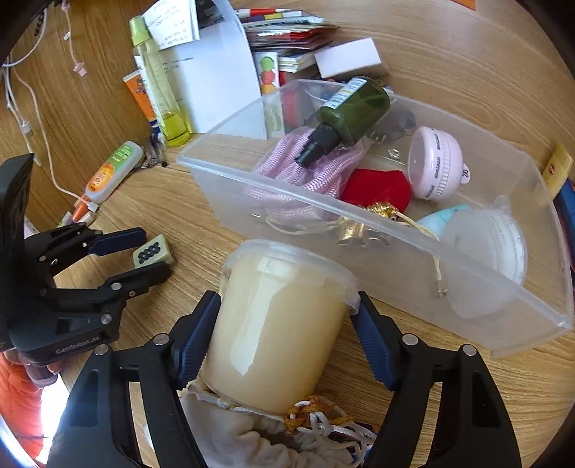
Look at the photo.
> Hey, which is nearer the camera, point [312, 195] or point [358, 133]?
Point [312, 195], I think.
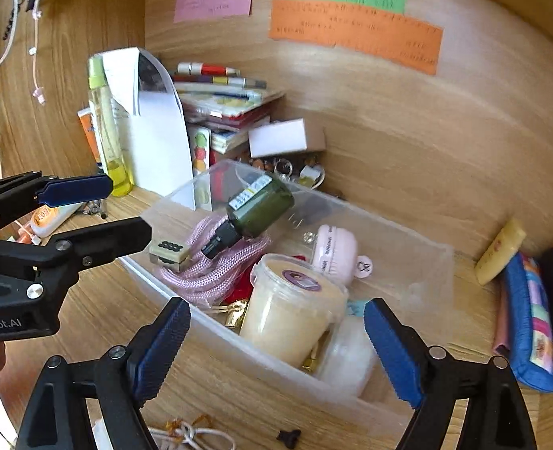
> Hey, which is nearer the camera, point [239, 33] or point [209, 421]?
Point [209, 421], I think.
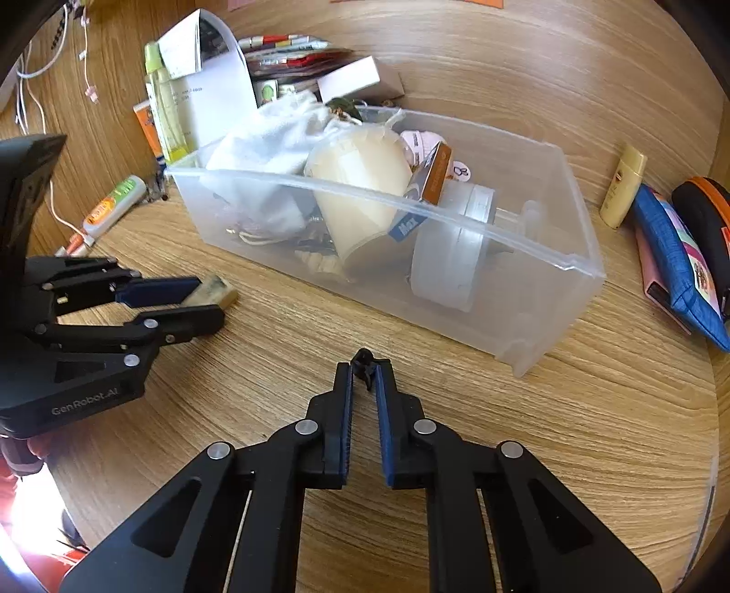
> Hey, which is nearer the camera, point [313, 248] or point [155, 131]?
Point [313, 248], I think.
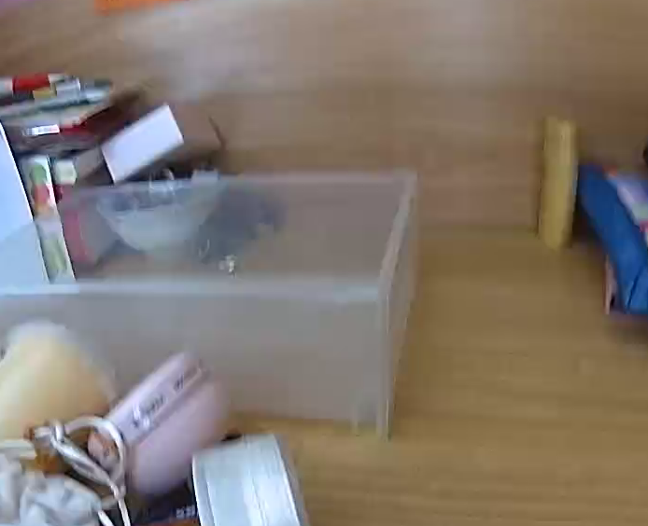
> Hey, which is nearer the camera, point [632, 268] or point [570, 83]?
Point [632, 268], I think.
